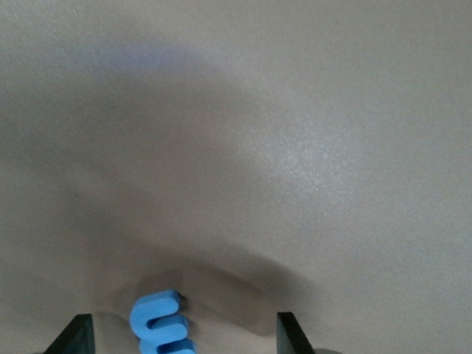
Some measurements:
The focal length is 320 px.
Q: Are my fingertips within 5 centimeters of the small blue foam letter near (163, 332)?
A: yes
